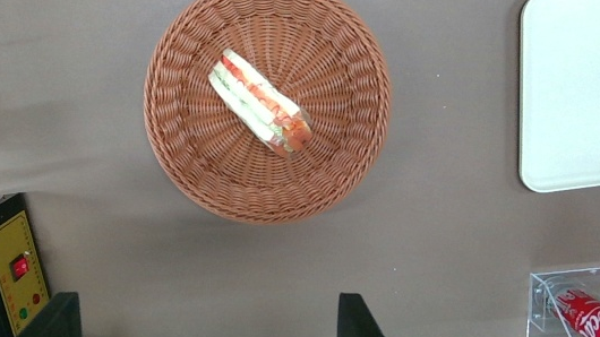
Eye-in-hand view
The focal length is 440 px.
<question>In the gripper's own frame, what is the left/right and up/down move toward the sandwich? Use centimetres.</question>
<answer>2.9 centimetres right, 6.2 centimetres up</answer>
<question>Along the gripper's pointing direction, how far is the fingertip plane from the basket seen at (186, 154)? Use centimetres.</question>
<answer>40.1 centimetres</answer>
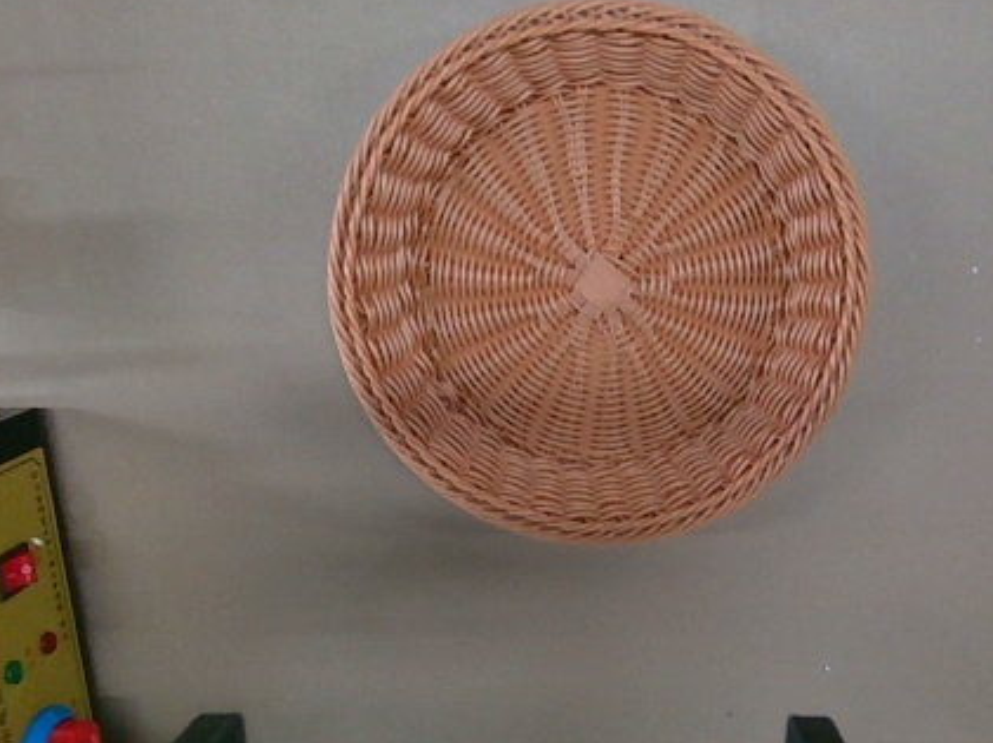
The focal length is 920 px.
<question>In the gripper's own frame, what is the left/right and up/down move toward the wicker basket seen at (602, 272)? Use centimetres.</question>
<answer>2.1 centimetres right, 8.5 centimetres up</answer>
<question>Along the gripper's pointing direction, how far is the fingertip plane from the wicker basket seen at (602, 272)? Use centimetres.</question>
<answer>38.8 centimetres</answer>
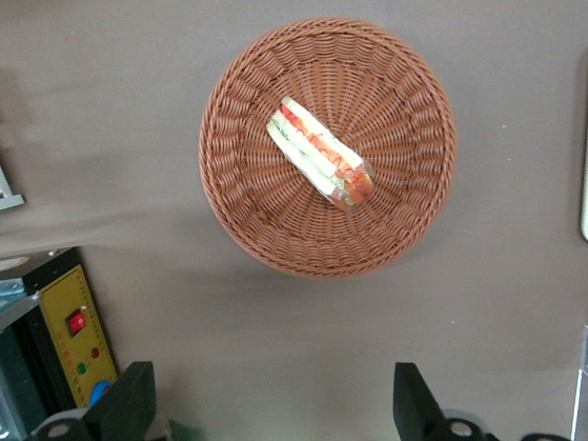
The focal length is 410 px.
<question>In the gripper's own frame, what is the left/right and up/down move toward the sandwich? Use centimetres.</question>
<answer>2.4 centimetres right, 9.3 centimetres up</answer>
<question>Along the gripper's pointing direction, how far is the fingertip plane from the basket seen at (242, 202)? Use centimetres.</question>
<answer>35.5 centimetres</answer>
